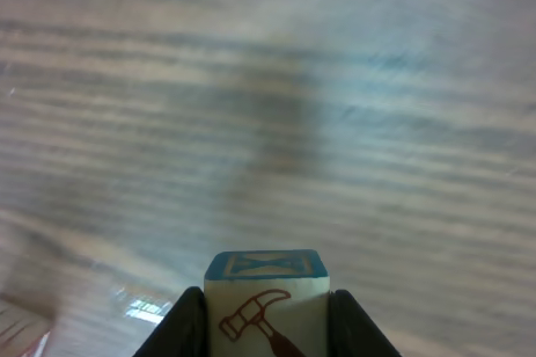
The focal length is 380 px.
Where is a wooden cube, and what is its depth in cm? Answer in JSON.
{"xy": [266, 286], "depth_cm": 8.2}
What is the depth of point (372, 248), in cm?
17.4
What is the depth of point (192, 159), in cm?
16.9
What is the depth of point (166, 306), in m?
0.180
